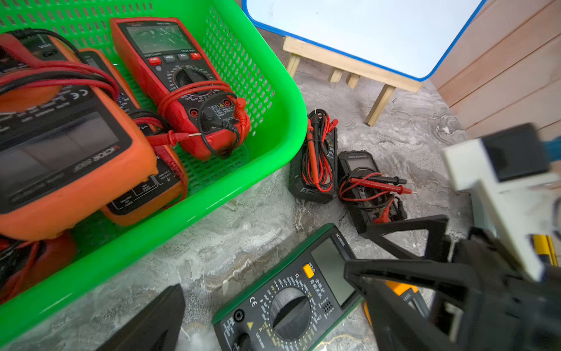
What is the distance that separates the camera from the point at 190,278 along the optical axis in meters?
0.201

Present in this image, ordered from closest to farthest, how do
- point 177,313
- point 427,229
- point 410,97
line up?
point 177,313, point 427,229, point 410,97

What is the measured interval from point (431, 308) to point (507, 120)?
536 millimetres

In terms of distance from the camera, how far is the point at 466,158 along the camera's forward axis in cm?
13.6

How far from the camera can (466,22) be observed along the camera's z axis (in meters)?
0.255

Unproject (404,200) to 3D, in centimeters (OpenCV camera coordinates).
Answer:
(21.5, 3.3, 32.9)

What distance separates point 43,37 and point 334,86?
373mm

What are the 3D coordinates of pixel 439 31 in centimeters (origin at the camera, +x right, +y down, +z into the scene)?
(21.6, -18.3, 25.8)

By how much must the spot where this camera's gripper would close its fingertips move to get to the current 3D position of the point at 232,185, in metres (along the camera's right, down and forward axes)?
(-0.033, -0.046, 0.054)

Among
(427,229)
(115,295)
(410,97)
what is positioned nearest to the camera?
(115,295)

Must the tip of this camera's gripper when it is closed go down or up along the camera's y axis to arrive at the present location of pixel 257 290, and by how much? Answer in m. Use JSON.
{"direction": "down", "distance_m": 0.052}

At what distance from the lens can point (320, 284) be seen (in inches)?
8.36

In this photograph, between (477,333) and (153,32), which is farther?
(153,32)

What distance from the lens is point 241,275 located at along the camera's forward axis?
0.216m

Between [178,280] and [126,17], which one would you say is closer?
[178,280]

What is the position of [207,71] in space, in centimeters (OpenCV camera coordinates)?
(-7.8, -11.6, 22.6)

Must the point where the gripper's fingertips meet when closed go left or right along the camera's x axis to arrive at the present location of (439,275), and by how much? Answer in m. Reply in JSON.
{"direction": "right", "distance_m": 0.100}

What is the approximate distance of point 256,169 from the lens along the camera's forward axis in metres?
0.161

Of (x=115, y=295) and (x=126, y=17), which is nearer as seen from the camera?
(x=115, y=295)

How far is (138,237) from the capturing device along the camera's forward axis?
12.0 centimetres

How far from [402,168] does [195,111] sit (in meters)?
0.349

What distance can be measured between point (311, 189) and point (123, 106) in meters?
0.218

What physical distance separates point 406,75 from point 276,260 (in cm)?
30.8

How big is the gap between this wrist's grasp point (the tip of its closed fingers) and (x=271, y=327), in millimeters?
119

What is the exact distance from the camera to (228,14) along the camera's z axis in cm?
21.3

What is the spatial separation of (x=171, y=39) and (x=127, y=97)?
3.23 inches
